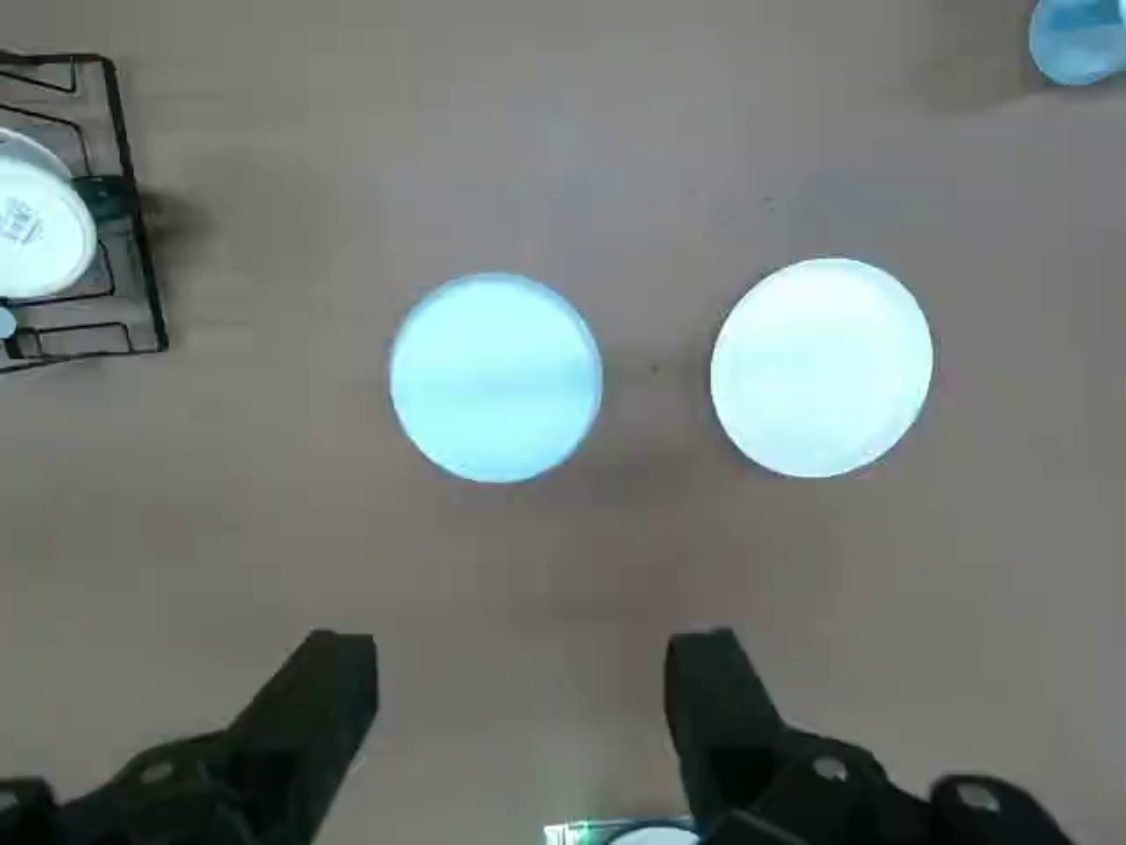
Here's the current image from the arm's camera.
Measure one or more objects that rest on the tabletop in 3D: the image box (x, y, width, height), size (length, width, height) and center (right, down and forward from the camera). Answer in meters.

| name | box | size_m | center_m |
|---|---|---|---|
| white plate | [389, 275, 213, 207] | [0.170, 0.169, 0.031] | [-0.055, -0.036, 0.572] |

